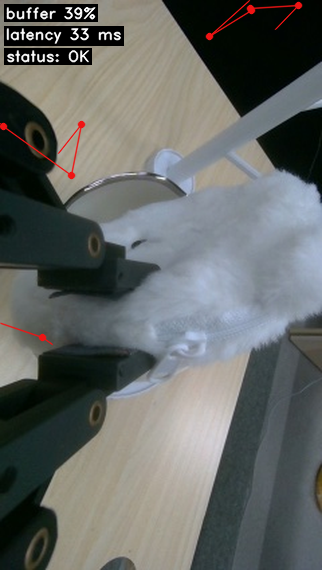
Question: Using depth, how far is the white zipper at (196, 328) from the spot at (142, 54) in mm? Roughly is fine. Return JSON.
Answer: {"answer_mm": 361}

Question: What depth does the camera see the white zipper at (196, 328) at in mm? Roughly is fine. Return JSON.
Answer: {"answer_mm": 82}

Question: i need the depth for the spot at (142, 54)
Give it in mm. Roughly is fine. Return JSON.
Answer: {"answer_mm": 322}

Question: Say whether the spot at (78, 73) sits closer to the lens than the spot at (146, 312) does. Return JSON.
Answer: {"answer": false}

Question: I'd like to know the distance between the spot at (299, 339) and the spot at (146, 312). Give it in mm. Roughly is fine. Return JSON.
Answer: {"answer_mm": 1726}

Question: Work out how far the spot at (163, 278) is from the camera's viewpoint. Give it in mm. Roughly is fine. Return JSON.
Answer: {"answer_mm": 88}

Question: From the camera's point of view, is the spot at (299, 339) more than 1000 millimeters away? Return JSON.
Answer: {"answer": true}

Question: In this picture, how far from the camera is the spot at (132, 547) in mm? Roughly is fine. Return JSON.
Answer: {"answer_mm": 247}

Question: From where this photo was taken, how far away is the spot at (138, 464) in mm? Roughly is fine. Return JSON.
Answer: {"answer_mm": 260}

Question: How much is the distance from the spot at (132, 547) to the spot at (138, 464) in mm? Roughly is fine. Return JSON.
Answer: {"answer_mm": 65}

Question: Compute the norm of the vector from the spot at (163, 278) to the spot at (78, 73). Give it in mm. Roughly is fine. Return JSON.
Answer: {"answer_mm": 277}

